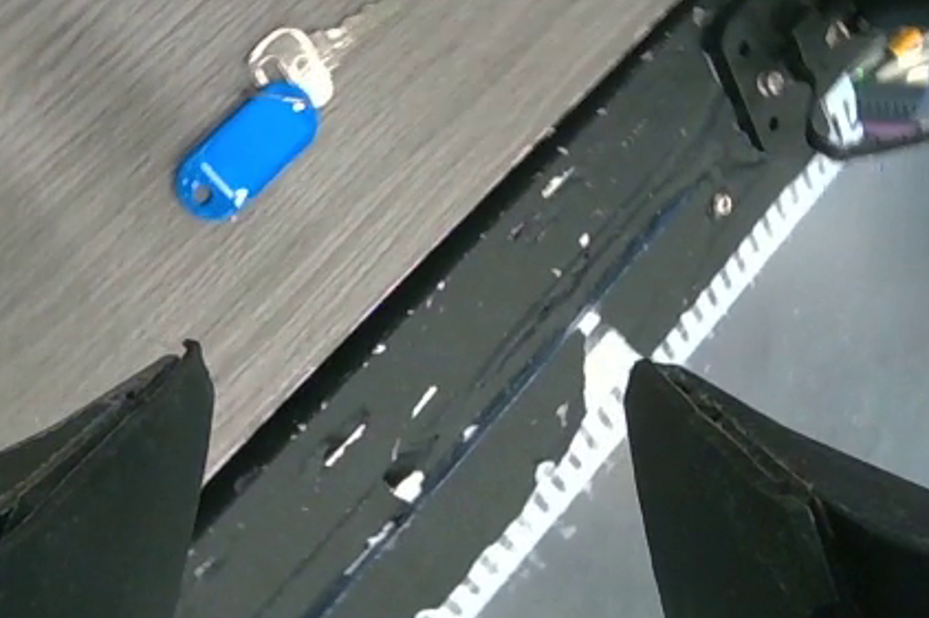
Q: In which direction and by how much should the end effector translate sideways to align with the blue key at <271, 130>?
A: 4.5 cm left
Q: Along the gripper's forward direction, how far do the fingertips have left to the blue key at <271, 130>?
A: 11.0 cm
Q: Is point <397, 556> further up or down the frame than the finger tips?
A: down
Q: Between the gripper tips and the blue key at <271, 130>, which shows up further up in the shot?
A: the blue key at <271, 130>
